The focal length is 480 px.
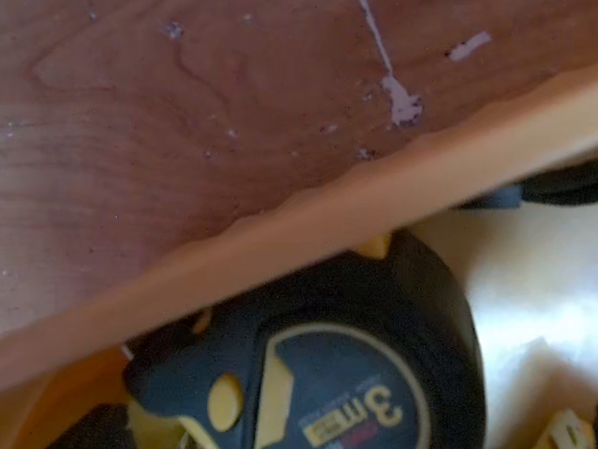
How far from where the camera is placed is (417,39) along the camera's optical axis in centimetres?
10.6

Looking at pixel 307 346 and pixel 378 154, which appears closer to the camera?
pixel 307 346

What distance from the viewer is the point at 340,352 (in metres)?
0.09

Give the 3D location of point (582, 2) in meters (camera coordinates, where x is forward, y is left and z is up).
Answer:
(0.095, -0.063, 0.046)

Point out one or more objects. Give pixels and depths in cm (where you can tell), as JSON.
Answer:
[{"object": "black-and-yellow tape measure", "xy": [348, 406], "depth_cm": 9.4}, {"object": "yellow storage box", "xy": [589, 94]}]

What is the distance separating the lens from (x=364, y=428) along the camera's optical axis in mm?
95

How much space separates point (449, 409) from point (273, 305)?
3.6 centimetres

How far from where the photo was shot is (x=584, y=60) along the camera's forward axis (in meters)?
0.10

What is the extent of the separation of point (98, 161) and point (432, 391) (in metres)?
0.10

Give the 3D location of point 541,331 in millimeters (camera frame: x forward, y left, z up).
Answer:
(122, -63, -25)

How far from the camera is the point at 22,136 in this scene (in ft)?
0.45

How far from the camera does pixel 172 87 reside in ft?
0.40

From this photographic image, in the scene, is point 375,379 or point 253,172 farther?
point 253,172

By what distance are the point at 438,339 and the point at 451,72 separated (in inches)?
2.22

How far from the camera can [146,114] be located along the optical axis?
4.99 inches

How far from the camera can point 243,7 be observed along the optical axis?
0.11 meters
